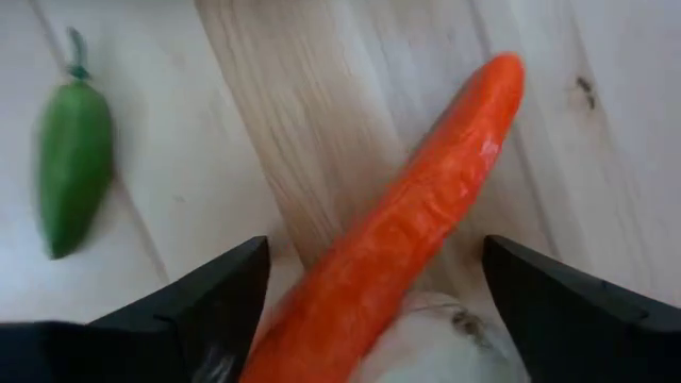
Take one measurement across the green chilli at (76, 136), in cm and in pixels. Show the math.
True size: about 6.8 cm
Edge pixels: (76, 31), (76, 248)
Size in the image = 248 - 31 = 217 px
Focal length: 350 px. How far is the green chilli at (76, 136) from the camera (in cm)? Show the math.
Distance from the camera = focal length * true size / size in the image = 350 * 6.8 / 217 = 11.0 cm
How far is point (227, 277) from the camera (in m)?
0.08
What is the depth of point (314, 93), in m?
0.11
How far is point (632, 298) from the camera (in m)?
0.07
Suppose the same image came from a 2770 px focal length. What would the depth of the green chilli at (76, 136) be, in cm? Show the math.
Distance from the camera = focal length * true size / size in the image = 2770 * 6.8 / 217 = 86.8 cm
